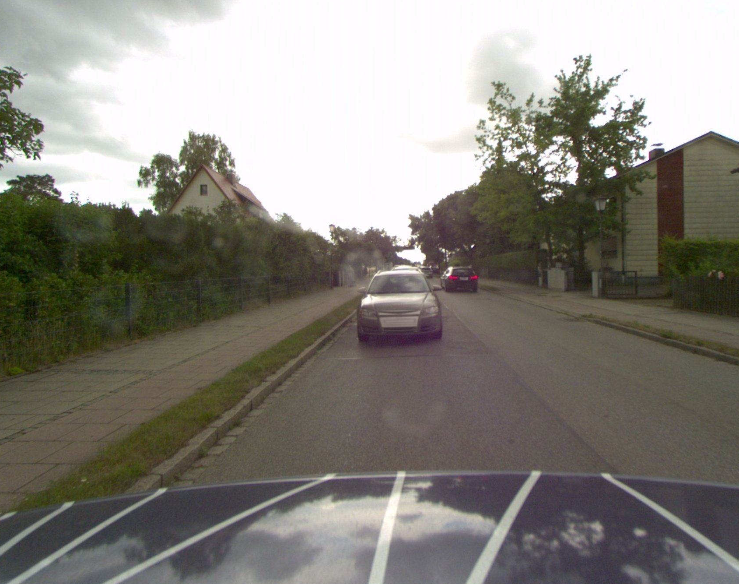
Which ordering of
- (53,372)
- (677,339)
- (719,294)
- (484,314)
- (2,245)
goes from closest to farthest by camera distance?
(53,372), (2,245), (677,339), (719,294), (484,314)

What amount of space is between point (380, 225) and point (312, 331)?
184 ft

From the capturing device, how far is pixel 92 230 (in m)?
8.77

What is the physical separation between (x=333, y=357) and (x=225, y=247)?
7.29 meters

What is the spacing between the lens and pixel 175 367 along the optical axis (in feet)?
21.9

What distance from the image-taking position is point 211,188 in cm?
3210

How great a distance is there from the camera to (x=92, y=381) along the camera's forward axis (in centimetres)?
592

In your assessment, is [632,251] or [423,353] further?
[632,251]

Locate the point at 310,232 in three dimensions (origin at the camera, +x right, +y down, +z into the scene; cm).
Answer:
(-329, -347, 2341)

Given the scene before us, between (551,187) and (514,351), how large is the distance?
55.6 feet

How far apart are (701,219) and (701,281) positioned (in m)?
15.2

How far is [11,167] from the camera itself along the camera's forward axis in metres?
4.66

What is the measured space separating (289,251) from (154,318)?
9.67 m

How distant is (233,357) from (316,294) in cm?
1421

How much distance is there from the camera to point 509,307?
1482 cm

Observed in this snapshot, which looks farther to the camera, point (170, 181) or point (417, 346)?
point (170, 181)

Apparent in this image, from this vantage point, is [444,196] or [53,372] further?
[444,196]

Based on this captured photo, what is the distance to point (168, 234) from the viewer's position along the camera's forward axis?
10.6m

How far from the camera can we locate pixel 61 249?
818 cm

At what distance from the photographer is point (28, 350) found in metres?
6.29

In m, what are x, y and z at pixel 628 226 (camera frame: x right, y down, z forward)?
(15.00, -3.79, 21.62)

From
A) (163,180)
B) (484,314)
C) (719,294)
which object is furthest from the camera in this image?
(163,180)

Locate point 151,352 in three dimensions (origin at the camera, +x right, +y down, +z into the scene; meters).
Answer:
(-3.93, 1.09, 7.73)
